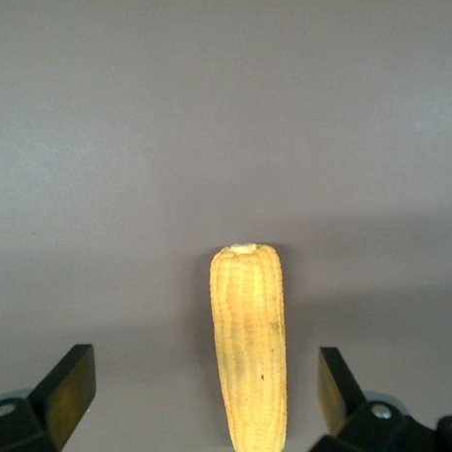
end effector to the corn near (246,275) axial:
3.1 in.
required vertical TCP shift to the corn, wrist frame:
Up: 0.6 in.
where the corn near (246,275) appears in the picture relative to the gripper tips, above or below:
Above.
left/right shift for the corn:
Right: 0.7 in.
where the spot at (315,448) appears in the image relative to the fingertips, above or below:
Below.
